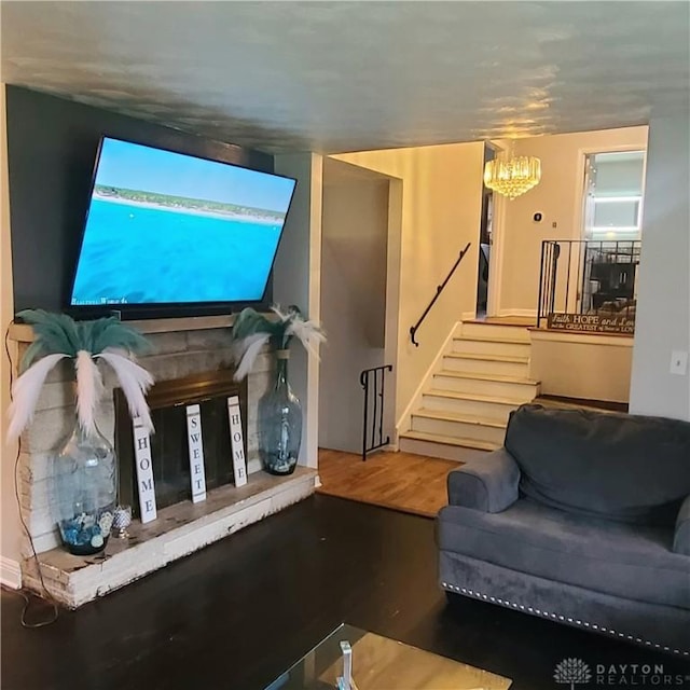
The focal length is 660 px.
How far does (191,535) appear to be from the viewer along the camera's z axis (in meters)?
3.49

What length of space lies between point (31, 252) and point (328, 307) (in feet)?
10.6

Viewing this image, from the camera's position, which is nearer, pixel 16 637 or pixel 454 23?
pixel 454 23

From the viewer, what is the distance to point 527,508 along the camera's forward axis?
9.98ft

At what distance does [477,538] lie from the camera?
287cm

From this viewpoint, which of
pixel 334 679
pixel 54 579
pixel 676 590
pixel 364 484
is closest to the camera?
pixel 334 679

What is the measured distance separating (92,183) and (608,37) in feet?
7.00

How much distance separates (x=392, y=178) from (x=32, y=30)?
360 cm

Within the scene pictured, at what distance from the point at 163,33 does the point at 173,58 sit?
0.85 ft

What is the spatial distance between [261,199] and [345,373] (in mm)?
2475

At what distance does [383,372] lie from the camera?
5.76 m

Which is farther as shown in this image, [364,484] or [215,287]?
[364,484]

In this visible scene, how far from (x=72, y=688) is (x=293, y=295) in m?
2.72

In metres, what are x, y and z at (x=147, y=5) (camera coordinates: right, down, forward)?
(-0.58, -0.99, 1.92)

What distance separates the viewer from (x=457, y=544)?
2932mm

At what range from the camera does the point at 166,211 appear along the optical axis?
3273 millimetres

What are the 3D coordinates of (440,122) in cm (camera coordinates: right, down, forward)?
(49, -114, 336)

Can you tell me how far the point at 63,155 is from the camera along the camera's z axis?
3088 millimetres

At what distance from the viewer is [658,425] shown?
3.09 m

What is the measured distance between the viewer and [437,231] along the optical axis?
6254mm

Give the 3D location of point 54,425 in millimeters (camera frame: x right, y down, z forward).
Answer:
(-1354, 374, 3055)

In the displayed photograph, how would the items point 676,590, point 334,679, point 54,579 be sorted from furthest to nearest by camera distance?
point 54,579 → point 676,590 → point 334,679

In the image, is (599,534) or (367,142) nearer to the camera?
(599,534)
